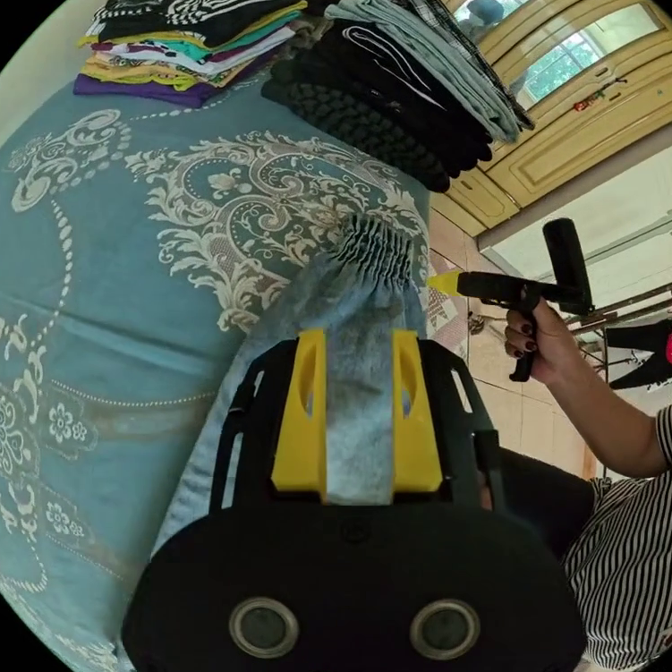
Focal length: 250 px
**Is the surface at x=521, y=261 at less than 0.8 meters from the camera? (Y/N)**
N

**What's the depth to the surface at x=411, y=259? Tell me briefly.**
Close to 0.341 meters.

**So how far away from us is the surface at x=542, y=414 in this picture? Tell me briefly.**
Looks like 1.499 meters.

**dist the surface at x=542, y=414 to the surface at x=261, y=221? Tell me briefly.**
approx 2.232 meters

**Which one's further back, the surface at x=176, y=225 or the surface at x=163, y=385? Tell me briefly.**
The surface at x=176, y=225, by depth.

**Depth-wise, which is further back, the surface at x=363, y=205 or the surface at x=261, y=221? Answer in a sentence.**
The surface at x=363, y=205 is the more distant one.

